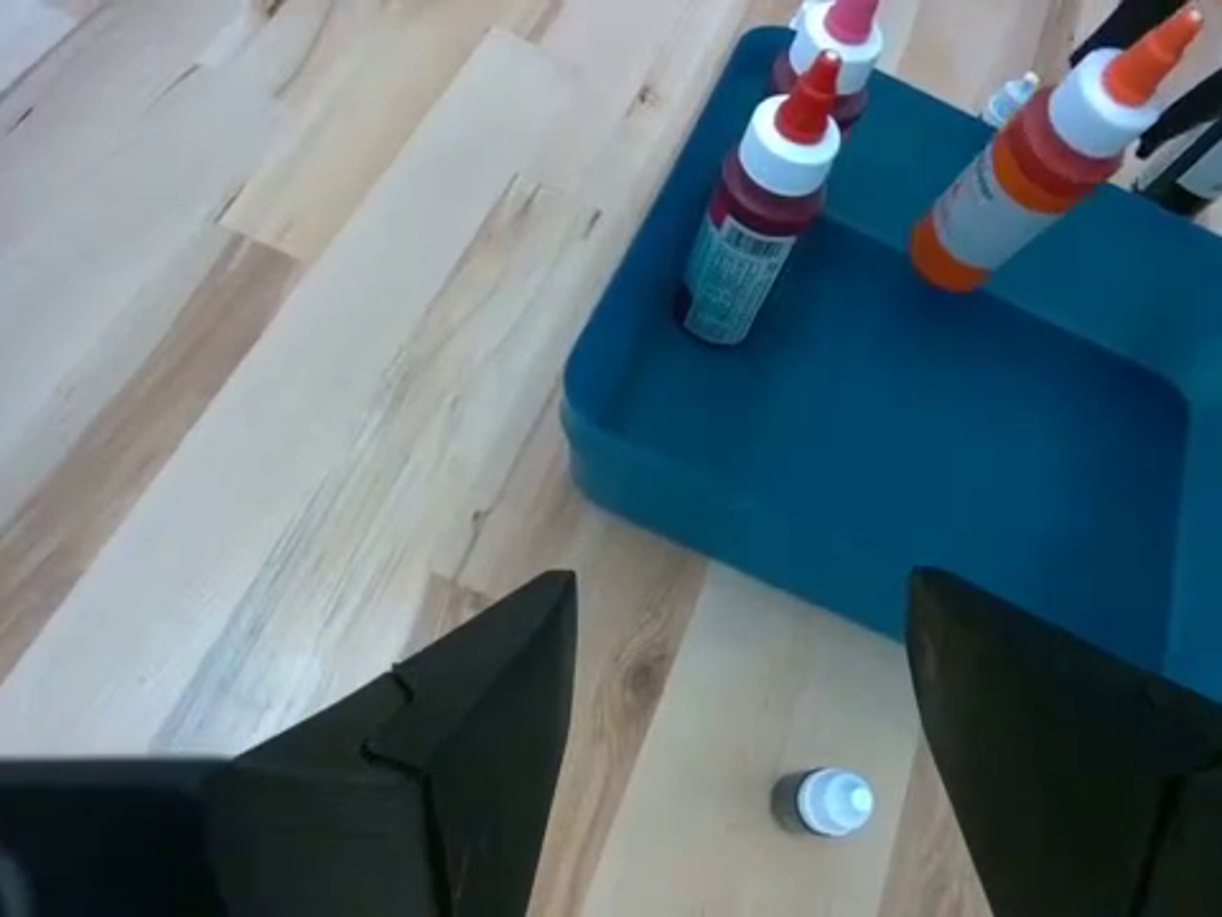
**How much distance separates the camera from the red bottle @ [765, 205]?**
Approx. 9.9 in.

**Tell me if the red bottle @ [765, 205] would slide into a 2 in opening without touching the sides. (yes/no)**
Yes.

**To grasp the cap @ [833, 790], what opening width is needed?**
Approx. 0.8 in.

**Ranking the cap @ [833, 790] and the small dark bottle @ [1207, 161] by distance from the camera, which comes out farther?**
The small dark bottle.

